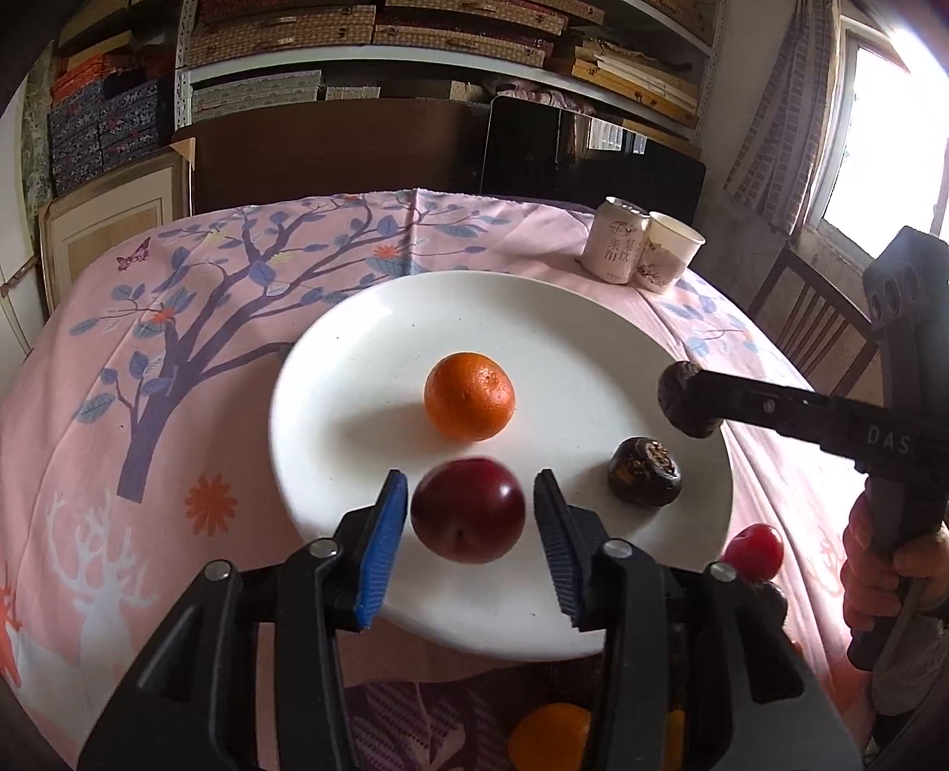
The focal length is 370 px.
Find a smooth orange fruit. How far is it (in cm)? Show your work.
Position in the image: (469, 394)
Endpoints: (436, 365), (501, 430)
Apparent size = √((501 - 436)² + (430 - 365)²) = 92 px
Physical size ≈ 4.4 cm
Distance = focal length · physical size / apparent size = 370 · 4.4 / 92 = 17.7 cm
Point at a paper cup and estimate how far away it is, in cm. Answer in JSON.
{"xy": [670, 247], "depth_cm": 33.9}
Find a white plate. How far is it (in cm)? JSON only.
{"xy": [347, 413], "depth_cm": 18.7}
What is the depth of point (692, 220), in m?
1.249
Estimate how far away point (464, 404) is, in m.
0.167
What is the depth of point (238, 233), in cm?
33.6
